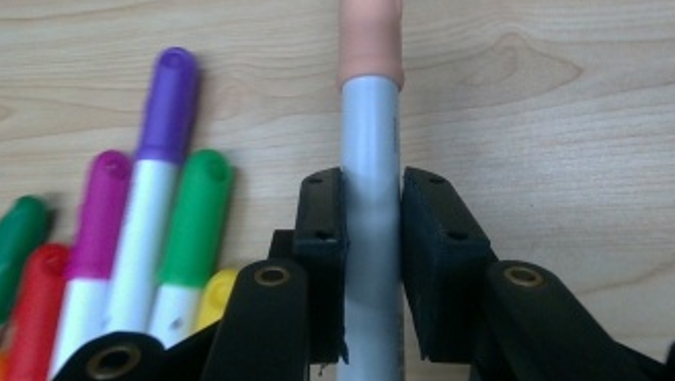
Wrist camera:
The peach-capped marker located at (370, 138) sits 0.104 m from the camera.
A straight line from the peach-capped marker located at (370, 138) to the spot at pixel (193, 250) would be 0.073 m long.
When the spot at pixel (325, 177) and the spot at pixel (559, 285) are compared by distance to the camera, the closer is the spot at pixel (559, 285).
Between the spot at pixel (602, 279) and the spot at pixel (394, 267), the one closer to the camera is the spot at pixel (394, 267).
From where the picture was taken, the spot at pixel (193, 250) is about 0.142 m away.
Between the spot at pixel (452, 285) and the spot at pixel (444, 109), the one more in the foreground is the spot at pixel (452, 285).
The distance from the spot at pixel (444, 109) to the spot at pixel (325, 177) is 0.068 m.
